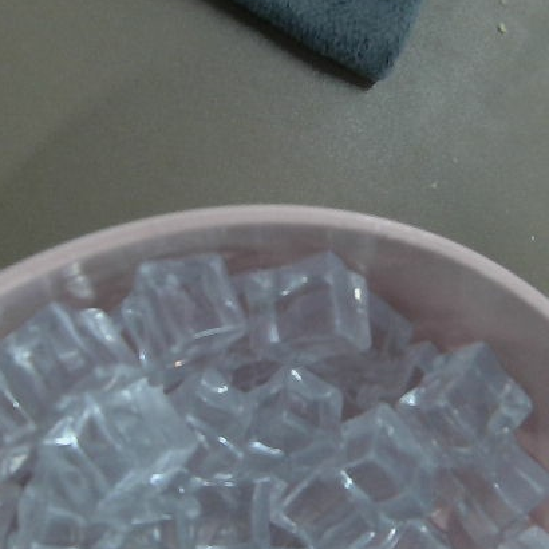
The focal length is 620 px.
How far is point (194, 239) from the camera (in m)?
0.184
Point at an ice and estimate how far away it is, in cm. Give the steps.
Pixel: (311, 327)
Edges: (251, 321), (368, 297)
Size in pixels = √((368 − 251)² + (321 − 297)²) = 119 px
Actual size ≈ 3.5 cm
Distance from the camera = focal length × actual size ÷ size in pixels = 620 × 3.5 ÷ 119 = 18.2 cm
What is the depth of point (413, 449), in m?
0.171
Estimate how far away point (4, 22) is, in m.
0.196
